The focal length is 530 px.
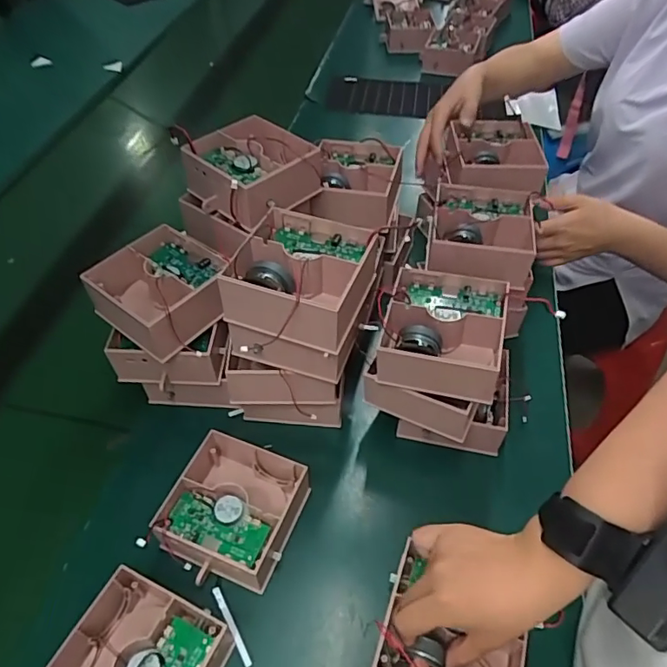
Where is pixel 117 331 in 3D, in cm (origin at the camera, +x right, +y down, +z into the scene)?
(-20.4, -0.2, 49.8)

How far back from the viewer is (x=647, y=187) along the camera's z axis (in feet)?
2.28

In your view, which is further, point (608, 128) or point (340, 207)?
point (608, 128)

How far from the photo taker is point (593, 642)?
35.9 centimetres

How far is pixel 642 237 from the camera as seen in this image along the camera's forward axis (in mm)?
624

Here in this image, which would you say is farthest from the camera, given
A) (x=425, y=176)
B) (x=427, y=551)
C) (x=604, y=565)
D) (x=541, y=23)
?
(x=541, y=23)

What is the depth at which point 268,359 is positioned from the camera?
0.47m

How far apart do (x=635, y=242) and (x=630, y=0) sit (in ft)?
1.08

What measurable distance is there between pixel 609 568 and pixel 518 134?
0.50 m

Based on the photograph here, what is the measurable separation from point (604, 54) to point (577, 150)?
70.4 cm

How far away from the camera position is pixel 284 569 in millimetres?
461

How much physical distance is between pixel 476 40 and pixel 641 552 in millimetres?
998

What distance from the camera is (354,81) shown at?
1.05 metres

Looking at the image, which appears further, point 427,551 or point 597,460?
point 427,551

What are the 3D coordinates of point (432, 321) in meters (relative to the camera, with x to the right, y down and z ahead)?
(0.085, -0.010, 0.449)

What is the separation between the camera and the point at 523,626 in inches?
13.36

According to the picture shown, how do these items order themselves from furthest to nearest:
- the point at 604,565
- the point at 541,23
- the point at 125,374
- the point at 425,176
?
the point at 541,23 → the point at 425,176 → the point at 125,374 → the point at 604,565

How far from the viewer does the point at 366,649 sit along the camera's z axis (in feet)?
1.38

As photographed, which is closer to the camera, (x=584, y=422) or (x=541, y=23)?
(x=541, y=23)

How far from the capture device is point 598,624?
1.197ft

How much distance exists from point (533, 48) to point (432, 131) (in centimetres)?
23.0

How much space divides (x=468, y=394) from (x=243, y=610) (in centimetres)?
25.9

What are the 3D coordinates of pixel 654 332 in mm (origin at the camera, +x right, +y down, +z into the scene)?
(578, -2, 949)
